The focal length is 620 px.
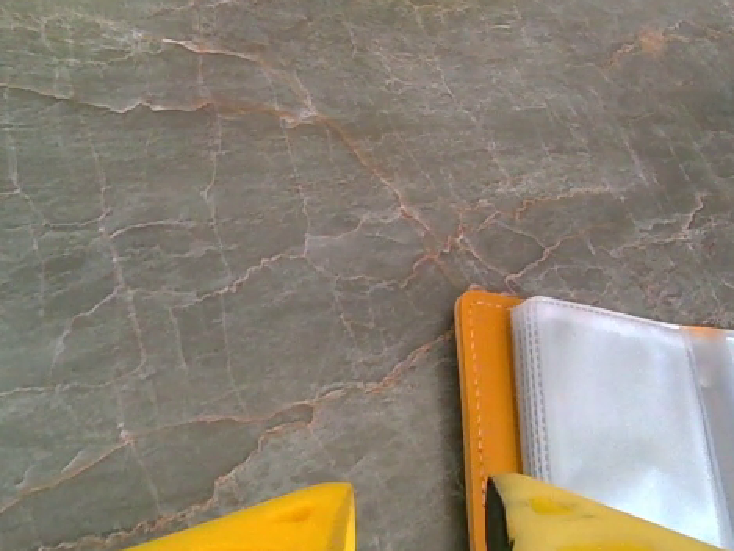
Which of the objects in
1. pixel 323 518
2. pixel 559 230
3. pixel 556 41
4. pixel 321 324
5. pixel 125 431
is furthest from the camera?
pixel 556 41

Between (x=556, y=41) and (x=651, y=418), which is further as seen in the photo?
(x=556, y=41)

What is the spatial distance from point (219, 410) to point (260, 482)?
1.7 cm

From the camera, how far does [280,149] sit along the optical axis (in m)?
0.160

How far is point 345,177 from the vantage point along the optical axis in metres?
0.163

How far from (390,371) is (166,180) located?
0.224ft

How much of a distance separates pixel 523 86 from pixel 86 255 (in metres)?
0.143

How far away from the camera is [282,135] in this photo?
16.2 cm

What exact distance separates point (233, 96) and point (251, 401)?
0.080 metres

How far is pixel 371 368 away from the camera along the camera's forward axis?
143 mm

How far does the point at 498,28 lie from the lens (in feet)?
0.688

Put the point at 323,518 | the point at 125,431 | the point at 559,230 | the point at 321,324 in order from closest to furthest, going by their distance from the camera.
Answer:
1. the point at 323,518
2. the point at 125,431
3. the point at 321,324
4. the point at 559,230

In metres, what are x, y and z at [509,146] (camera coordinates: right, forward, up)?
(0.044, 0.188, 0.040)

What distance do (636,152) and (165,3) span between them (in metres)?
0.155

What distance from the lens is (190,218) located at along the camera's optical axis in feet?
0.473

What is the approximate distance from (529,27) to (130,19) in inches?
5.20

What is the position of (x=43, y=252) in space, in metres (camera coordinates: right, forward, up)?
(-0.066, 0.131, 0.005)

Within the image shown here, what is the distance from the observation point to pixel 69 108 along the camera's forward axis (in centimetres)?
14.6

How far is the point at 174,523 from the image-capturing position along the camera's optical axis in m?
0.118

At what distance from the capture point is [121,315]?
130 millimetres

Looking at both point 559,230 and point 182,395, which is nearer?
point 182,395

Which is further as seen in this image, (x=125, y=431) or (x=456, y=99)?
(x=456, y=99)

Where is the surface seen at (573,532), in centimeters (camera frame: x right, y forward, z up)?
(2.4, 6.9, -3.0)
